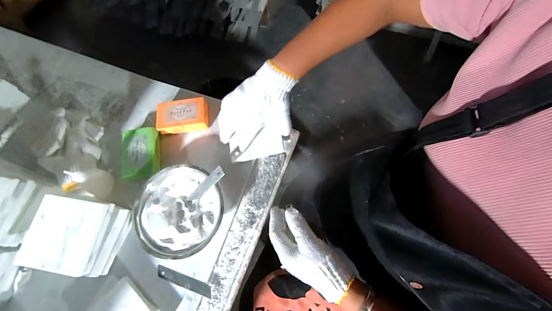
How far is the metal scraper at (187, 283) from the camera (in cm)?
38.6
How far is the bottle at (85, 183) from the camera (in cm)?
40.2
